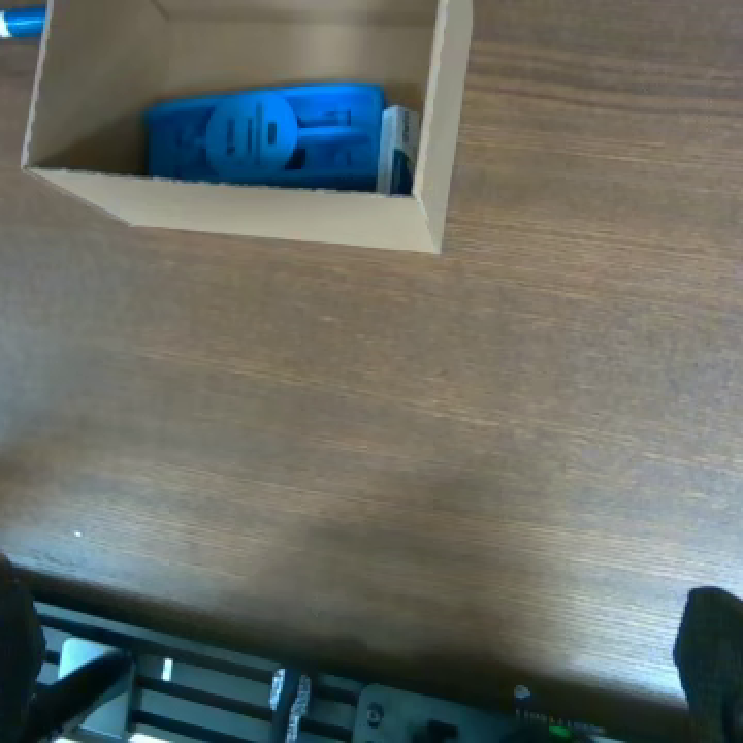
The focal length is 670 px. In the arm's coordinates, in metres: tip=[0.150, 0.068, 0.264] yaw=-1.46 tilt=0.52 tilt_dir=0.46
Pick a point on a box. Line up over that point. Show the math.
Box: pixel (135, 52)
Where the gripper would land: (460, 461)
Offset right in the image ~ -0.187 m
Offset up in the image ~ 0.238 m
Image right, in the arm's axes = (cos(yaw), sin(yaw)) = (cos(-1.46), sin(-1.46)) = (0.111, -0.994)
Image up, in the arm's axes = (-sin(yaw), cos(yaw)) = (0.994, 0.111)
Move = offset right * image right + offset up * image up = -0.187 * (0.111, -0.994) + 0.238 * (0.994, 0.111) = (0.216, 0.212) m
Goal = tip + move = (0.150, 0.068) + (0.216, 0.212) = (0.366, 0.280) m
Length of the move = sqrt(0.216**2 + 0.212**2) = 0.303 m
Lined up before moving (within 0.02 m)? 0.303 >= 0.02, so no
